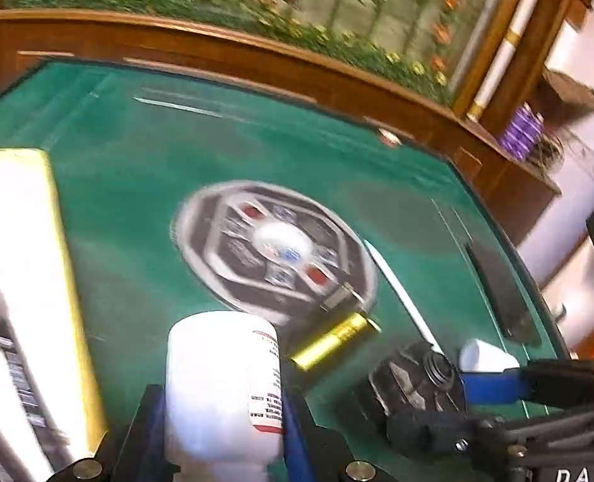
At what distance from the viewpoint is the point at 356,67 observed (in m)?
1.305

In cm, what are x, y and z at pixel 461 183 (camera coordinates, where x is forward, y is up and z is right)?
(72.3, 12.2, 33.3)

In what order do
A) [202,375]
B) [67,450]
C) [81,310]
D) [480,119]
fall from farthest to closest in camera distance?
[480,119] → [81,310] → [67,450] → [202,375]

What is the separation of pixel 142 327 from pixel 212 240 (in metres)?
0.111

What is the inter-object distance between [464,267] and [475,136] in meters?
1.164

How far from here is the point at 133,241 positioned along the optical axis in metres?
0.293

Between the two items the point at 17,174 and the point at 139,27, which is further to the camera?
the point at 139,27

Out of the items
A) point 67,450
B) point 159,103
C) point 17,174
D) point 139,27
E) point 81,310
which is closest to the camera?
point 67,450

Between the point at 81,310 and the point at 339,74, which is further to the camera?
the point at 339,74

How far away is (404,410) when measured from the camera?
6.31 inches

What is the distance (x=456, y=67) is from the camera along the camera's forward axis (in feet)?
4.435

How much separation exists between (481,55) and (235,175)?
135.8cm

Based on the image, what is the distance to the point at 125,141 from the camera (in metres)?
0.406

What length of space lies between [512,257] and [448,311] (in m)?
0.263

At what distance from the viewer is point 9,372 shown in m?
0.158

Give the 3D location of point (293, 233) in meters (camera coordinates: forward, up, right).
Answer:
(0.379, 0.008, -0.003)

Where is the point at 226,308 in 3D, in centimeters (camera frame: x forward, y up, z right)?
(27.9, -4.9, -5.1)

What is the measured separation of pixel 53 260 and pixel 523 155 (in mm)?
1677

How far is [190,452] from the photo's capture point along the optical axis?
0.282ft

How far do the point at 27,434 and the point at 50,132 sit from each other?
0.359 metres

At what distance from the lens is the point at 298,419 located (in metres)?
0.096

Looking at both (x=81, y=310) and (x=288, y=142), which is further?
(x=288, y=142)

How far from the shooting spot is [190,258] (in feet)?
0.993
